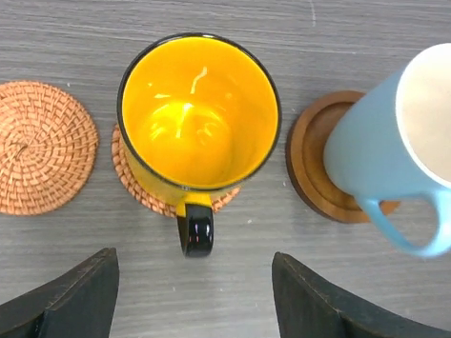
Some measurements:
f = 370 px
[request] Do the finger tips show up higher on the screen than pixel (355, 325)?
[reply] yes
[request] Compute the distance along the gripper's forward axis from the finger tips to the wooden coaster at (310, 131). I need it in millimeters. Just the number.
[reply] 160
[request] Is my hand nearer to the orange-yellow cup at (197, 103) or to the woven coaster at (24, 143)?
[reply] orange-yellow cup
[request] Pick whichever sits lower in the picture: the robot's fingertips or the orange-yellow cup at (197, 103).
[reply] the robot's fingertips
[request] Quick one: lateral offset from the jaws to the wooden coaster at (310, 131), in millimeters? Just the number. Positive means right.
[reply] 90
